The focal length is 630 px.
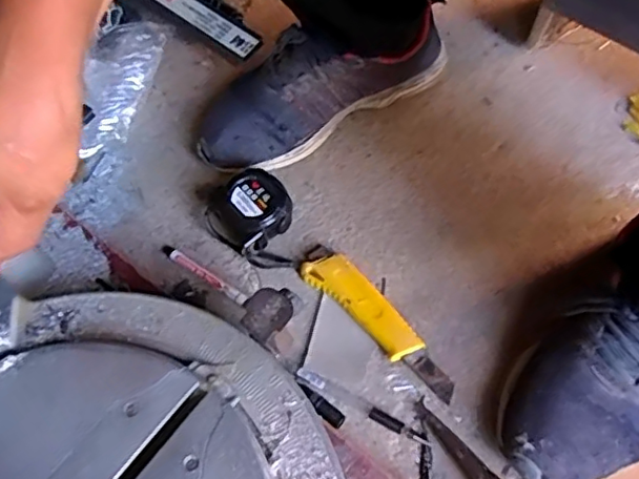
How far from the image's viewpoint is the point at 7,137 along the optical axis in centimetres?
29.8

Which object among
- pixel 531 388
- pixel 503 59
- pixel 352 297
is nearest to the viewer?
pixel 531 388

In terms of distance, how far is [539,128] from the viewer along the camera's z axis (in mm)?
658

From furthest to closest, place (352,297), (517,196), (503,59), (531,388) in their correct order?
1. (503,59)
2. (517,196)
3. (352,297)
4. (531,388)

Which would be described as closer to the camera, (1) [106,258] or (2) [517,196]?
(1) [106,258]

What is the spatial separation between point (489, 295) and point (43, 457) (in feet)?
1.244

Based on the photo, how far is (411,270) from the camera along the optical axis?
1.934 ft

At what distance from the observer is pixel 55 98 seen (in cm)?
30.2

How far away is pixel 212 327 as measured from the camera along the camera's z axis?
1.564 ft

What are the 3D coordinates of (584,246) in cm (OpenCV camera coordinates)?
(25.1, 0.6, 59.2)

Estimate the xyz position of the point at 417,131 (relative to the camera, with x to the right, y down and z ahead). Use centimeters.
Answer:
(10.4, -11.4, 65.9)

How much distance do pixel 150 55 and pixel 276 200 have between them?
0.220 meters

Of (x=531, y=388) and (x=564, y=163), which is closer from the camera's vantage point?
(x=531, y=388)

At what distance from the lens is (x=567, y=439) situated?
18.61 inches

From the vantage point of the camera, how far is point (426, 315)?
565 mm

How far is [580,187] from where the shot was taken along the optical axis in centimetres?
62.5

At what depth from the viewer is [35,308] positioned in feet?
1.584

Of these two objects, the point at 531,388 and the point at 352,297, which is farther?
the point at 352,297

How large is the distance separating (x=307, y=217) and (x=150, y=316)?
196mm

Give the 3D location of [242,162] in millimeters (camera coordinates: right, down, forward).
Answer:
(-76, -76, 618)

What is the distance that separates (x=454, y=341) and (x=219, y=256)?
23.1cm

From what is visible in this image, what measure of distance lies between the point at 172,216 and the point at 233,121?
0.112 m

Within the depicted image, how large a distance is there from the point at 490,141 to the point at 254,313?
13.07 inches
